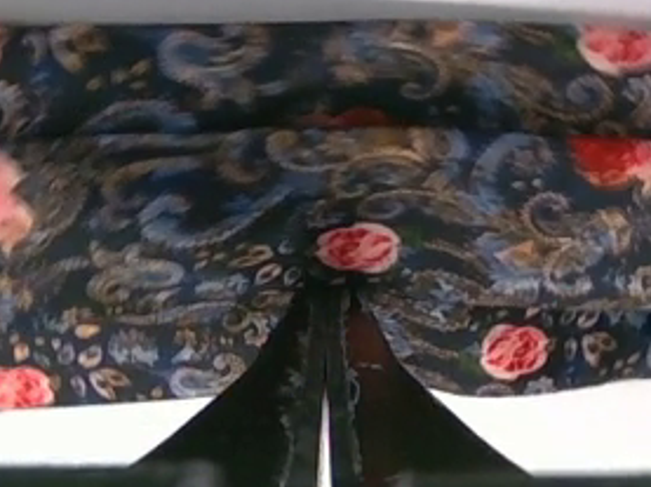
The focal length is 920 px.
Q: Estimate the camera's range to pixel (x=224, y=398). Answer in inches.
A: 3.9 in.
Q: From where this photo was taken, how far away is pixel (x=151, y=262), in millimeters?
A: 140 mm.
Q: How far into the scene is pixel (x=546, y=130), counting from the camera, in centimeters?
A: 14.1 cm.
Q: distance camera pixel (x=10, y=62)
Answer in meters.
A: 0.123 m.
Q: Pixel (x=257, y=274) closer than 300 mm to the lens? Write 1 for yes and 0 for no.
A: 1
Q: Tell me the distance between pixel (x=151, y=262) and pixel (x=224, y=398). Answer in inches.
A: 1.8 in.
